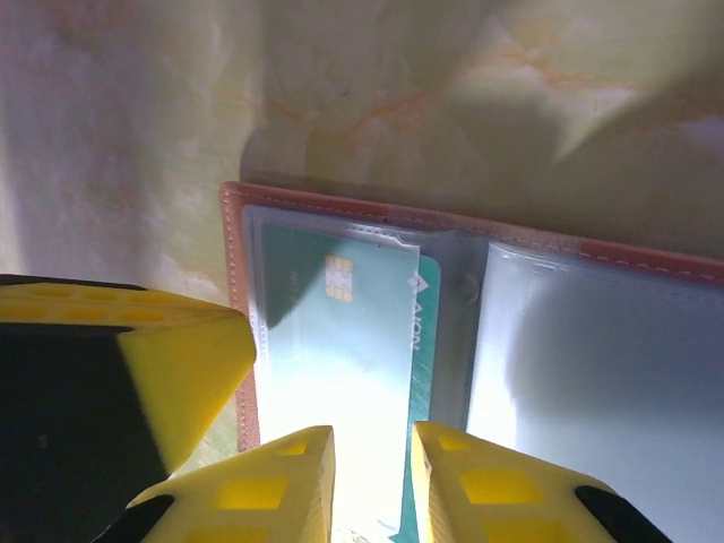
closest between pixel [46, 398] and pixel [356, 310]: pixel [46, 398]
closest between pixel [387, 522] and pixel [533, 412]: pixel [533, 412]
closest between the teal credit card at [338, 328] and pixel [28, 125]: the teal credit card at [338, 328]
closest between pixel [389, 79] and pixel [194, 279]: pixel [389, 79]
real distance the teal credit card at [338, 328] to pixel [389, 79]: 6.2 cm
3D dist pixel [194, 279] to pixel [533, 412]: 12.6 cm
